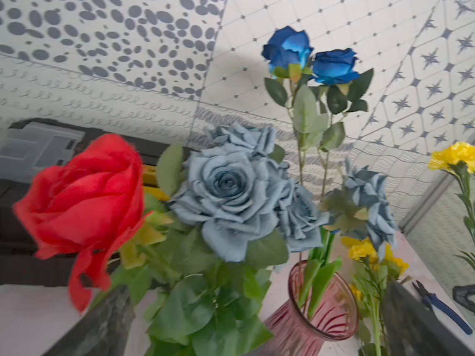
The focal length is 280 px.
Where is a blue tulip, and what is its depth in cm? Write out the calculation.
Location: (333, 63)
Opposite edges: (333, 50), (337, 83)
Apparent size = √((337 − 333)² + (83 − 50)²) = 33 px
True size ≈ 4.2 cm
Depth = focal length × true size ÷ apparent size = 280 × 4.2 ÷ 33 = 35.6 cm
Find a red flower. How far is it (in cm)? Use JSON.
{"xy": [78, 211], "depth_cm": 14.0}
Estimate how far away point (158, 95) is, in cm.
53.3
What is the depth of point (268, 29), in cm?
51.7
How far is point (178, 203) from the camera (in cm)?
22.5
